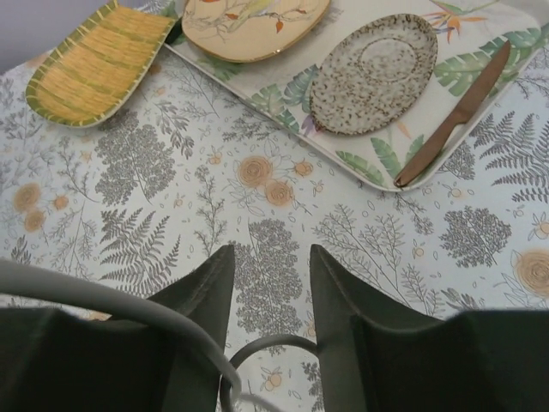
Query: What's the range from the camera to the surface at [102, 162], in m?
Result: 0.43 m
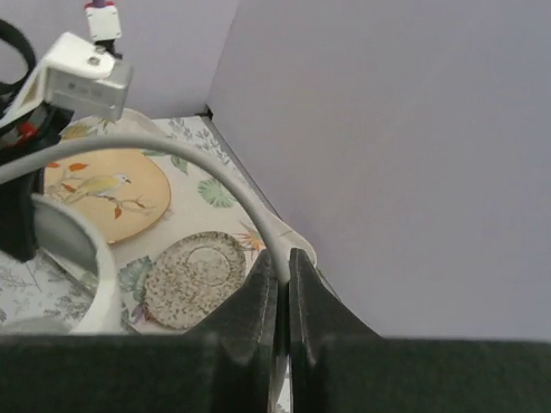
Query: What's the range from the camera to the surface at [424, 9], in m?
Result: 0.54 m
